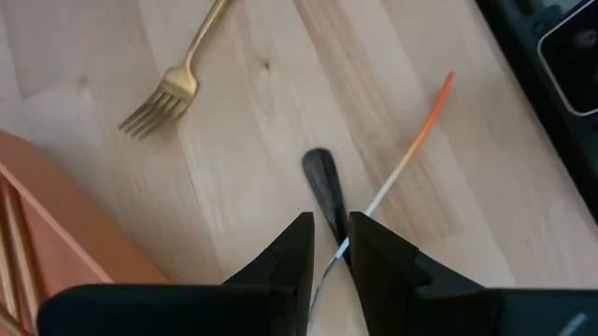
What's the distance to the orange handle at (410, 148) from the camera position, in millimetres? 163 millimetres
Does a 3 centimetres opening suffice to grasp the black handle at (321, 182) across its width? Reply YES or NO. YES
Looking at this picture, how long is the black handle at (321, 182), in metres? 0.05 metres
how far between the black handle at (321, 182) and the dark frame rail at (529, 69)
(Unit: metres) 0.12 metres
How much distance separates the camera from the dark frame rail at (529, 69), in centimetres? 16 centimetres
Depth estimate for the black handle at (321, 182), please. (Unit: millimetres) 164 millimetres
